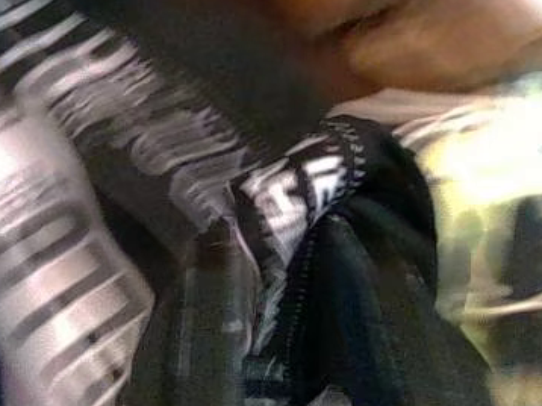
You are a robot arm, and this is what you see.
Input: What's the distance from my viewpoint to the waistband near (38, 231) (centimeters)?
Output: 17.5 centimeters
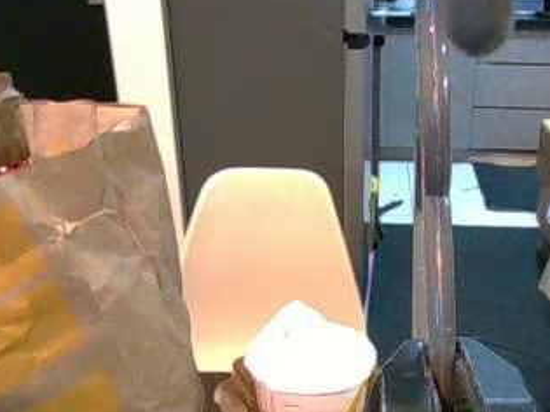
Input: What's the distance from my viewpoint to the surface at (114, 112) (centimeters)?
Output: 47.2 centimeters
